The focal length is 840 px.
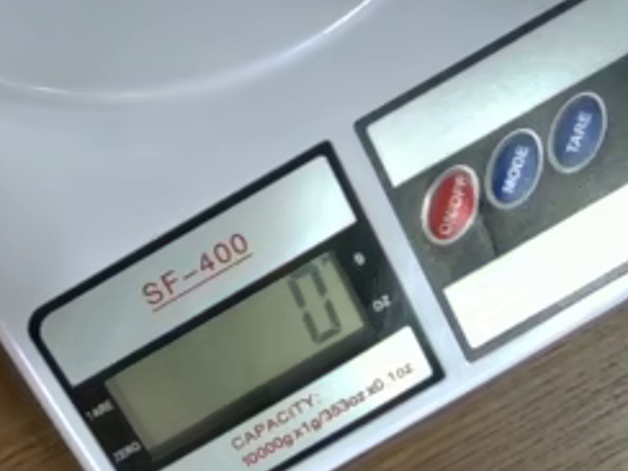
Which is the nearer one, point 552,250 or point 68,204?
point 68,204

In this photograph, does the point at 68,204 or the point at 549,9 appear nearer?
the point at 68,204

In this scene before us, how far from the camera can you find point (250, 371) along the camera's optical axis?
0.168 metres

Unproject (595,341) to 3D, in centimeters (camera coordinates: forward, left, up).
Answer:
(20.5, -6.3, -2.5)

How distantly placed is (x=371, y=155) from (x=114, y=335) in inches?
2.40

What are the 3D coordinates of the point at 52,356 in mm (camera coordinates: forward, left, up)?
(155, 50, -23)

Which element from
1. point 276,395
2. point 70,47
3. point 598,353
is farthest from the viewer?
point 598,353

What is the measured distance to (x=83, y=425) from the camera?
0.159m

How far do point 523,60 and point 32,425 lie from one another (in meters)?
0.126

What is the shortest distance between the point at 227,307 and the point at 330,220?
26mm

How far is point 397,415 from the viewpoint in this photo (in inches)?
7.02

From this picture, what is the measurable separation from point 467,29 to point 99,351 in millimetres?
94

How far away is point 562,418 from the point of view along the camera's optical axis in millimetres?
204

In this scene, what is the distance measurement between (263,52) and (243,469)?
0.083 m

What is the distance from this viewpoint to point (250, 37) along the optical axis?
151 millimetres

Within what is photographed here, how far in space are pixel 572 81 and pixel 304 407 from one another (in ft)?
0.273

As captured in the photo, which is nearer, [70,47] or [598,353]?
[70,47]

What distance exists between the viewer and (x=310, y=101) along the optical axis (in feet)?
0.534

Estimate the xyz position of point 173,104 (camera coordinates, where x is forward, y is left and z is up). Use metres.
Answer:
(0.155, 0.026, 0.024)

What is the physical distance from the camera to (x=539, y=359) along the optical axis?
0.663 feet

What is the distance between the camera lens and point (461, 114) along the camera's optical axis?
0.172 meters

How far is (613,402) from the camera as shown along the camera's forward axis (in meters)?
0.207

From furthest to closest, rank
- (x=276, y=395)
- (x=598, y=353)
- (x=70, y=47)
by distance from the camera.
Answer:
(x=598, y=353) > (x=276, y=395) > (x=70, y=47)
